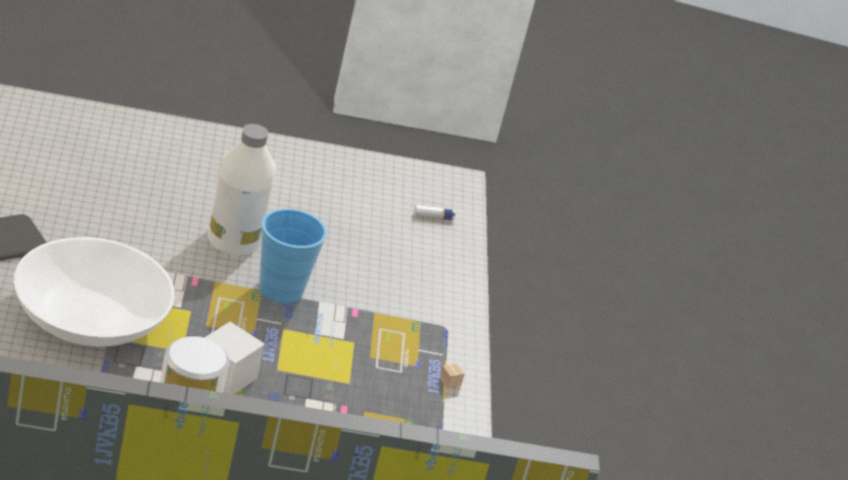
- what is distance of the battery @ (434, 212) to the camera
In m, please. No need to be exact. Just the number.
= 2.7
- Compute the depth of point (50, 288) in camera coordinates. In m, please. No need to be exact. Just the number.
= 2.5
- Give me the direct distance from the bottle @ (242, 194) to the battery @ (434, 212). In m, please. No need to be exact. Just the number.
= 0.3
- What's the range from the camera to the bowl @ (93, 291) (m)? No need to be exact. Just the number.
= 2.5
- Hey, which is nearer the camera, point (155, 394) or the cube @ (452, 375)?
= point (155, 394)
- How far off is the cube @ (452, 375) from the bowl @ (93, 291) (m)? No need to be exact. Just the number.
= 0.4
